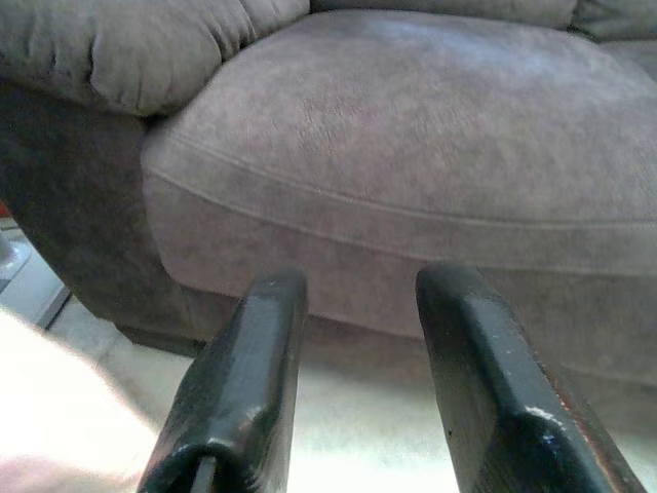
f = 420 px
The z-distance from the camera to the point at (x=125, y=82) is 31.6 cm.
The front-to-back separation from the point at (x=636, y=124) back to the point at (x=67, y=240) is 11.4 cm.
Along the optical axis, the point at (x=119, y=266) is offset behind the point at (x=414, y=135) by 13.6 cm.
In this image, the depth of the point at (x=459, y=296) is roughly 7.6 cm.
In camera coordinates, the point at (x=305, y=50) has a depth of 42.4 cm.
